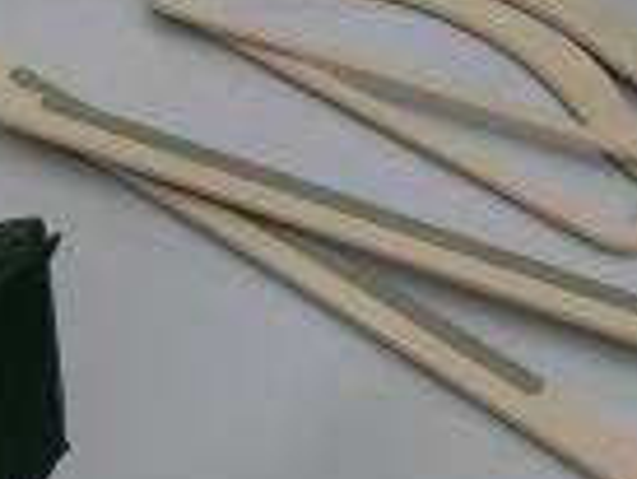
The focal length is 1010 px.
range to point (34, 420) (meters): 0.092
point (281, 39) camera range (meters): 0.272
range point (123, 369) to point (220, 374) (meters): 0.019
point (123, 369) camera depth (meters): 0.202
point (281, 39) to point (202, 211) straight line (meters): 0.066
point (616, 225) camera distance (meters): 0.235
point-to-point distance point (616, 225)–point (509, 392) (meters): 0.057
